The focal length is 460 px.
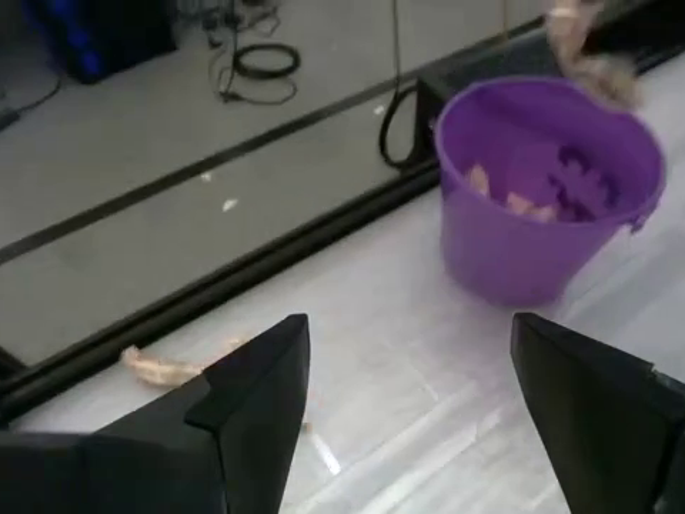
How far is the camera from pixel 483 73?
1007 mm

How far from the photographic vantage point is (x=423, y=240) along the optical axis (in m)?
0.40

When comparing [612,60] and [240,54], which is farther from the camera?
[240,54]

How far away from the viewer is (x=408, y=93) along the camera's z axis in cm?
148.0

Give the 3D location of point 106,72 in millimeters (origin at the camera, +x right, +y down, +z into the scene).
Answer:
(-1052, -825, 2119)

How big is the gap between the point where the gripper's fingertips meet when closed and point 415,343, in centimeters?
24.1

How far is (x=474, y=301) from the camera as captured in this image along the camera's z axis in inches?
14.16

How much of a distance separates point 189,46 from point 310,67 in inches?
24.19

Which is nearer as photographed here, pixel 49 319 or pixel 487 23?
pixel 49 319

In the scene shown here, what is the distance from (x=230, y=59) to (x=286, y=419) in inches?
91.44

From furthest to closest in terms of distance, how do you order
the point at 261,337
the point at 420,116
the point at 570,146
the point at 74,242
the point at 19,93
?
the point at 19,93 → the point at 74,242 → the point at 420,116 → the point at 570,146 → the point at 261,337

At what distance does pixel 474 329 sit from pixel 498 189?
0.13 meters

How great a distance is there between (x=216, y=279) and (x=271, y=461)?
0.30 meters

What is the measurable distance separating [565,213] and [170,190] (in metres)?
1.52

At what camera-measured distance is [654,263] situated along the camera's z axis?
371 millimetres

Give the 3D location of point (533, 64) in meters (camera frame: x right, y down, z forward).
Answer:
(0.428, -0.430, 1.013)

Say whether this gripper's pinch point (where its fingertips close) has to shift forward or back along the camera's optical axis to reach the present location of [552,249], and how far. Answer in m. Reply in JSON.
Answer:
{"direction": "forward", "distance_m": 0.169}

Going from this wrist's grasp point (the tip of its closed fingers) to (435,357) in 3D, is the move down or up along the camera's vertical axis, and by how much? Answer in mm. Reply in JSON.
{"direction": "down", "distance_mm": 54}

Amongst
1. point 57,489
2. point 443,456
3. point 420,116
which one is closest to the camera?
point 57,489

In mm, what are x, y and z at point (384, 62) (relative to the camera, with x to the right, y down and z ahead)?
(194, -886, 2100)

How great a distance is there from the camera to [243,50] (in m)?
2.20

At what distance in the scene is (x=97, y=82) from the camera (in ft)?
6.88

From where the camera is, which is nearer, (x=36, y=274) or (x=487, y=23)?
(x=36, y=274)

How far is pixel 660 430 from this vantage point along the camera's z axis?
5.8cm

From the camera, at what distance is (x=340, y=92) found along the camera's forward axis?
6.490 ft

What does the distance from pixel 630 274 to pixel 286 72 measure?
195.4 cm

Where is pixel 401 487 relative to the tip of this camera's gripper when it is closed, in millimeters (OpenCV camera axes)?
(21, 124, 177)
